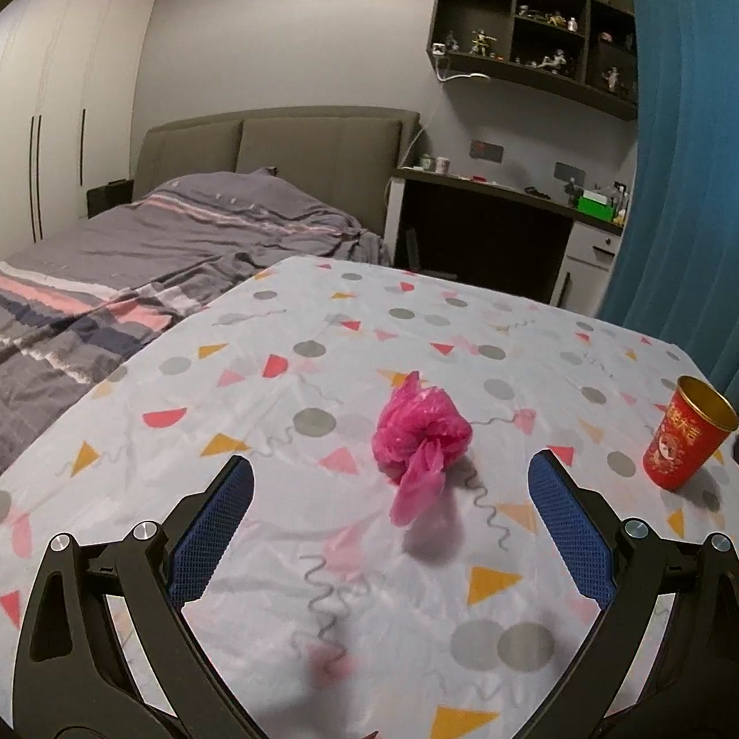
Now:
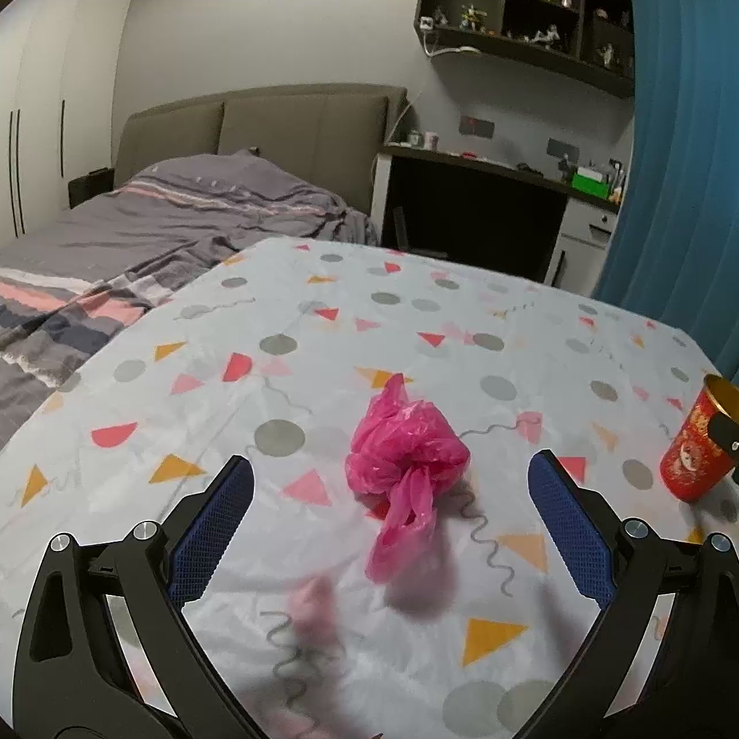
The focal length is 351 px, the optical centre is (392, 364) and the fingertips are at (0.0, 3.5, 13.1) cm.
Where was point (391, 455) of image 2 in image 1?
[410, 428]
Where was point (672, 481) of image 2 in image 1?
[652, 470]
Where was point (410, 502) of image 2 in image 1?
[424, 468]
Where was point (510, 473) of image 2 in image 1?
[508, 455]
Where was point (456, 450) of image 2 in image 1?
[462, 425]
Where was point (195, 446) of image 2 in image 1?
[242, 427]
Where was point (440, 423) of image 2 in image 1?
[449, 405]
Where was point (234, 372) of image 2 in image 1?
[273, 370]
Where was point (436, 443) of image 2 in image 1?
[446, 420]
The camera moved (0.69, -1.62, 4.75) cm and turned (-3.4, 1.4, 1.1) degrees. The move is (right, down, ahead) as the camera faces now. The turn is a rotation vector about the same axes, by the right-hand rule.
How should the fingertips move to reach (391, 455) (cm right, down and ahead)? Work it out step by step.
Match in image 1: (410, 428)
Lens distortion: small
Without the rotation = (410, 428) rotated by (3.4, -1.4, -1.1) degrees = (402, 406)
Parallax in y = 406 − 455 = -49 px
Pixels from centre = 406 − 364 = 42 px
Depth = (focal length × move down − pixels from centre × move ahead) / parallax = (351 × (-1.62) − 42 × 4.75) / (-49) = (-568.62 − 199.5) / (-49) = -768.12 / (-49) = 15.7 cm
Right of the camera = (x − centre x) × depth / focal length = (391 − 392) × 15.7 / 351 = 0.0 cm
Down from the camera = (y − centre y) × depth / focal length = (455 − 364) × 15.7 / 351 = 4.1 cm
Offset = (right, down, depth) − fingertips = (0.0, 4.1, 15.7) − (0.0, 3.5, 13.1) = (0.0, 0.6, 2.6) cm
If I closed now, would that point be between the fingertips? no
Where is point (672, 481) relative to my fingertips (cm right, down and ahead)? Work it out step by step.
Match in image 1: (652, 470)
Lens distortion: too large to triangulate
Depth ≈ 19.3 cm
Right of the camera ≈ 21.4 cm
Down from the camera ≈ 9.0 cm
Offset = (right, down, depth) − fingertips = (21.4, 9.0, 19.3) − (0.0, 3.5, 13.1) = (21.4, 5.5, 6.2) cm
If I closed now, would that point be between the fingertips? no
